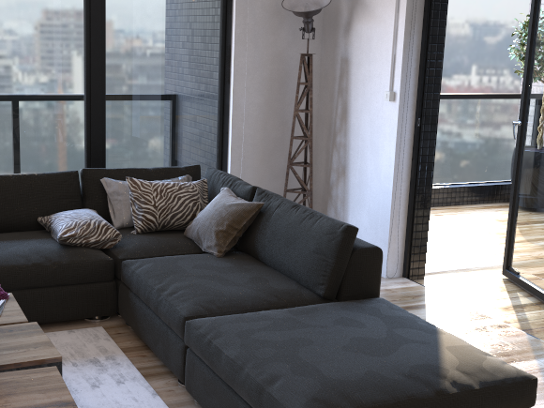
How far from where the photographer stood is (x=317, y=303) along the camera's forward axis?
3811 millimetres

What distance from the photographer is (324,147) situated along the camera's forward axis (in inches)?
239

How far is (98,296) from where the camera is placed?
4331 millimetres

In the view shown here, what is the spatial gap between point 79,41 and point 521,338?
322cm

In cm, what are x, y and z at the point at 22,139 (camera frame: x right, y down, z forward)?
(-161, -42, 528)

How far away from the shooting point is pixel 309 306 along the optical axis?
12.2 feet

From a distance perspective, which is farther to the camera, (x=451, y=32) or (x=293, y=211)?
(x=451, y=32)

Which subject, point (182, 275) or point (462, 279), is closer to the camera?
point (182, 275)

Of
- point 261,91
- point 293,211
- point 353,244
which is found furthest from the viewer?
point 261,91

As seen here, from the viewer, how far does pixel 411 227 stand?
546cm

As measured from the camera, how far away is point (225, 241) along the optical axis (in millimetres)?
4407

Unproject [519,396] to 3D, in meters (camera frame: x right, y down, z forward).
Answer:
(0.88, 0.69, 3.02)

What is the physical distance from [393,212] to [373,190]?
0.24 metres

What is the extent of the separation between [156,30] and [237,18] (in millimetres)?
572

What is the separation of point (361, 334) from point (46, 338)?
1230 mm

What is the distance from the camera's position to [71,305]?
4269mm

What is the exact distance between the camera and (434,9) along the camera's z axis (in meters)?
5.22

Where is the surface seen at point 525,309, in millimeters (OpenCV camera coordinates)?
(1514, 630, 5078)

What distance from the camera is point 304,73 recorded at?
578 centimetres

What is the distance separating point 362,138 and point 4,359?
3.27m

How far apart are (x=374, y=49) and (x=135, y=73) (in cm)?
158

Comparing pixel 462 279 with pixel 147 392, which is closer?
pixel 147 392

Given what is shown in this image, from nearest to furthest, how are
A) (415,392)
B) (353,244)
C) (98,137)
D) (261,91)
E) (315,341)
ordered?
(415,392) → (315,341) → (353,244) → (98,137) → (261,91)
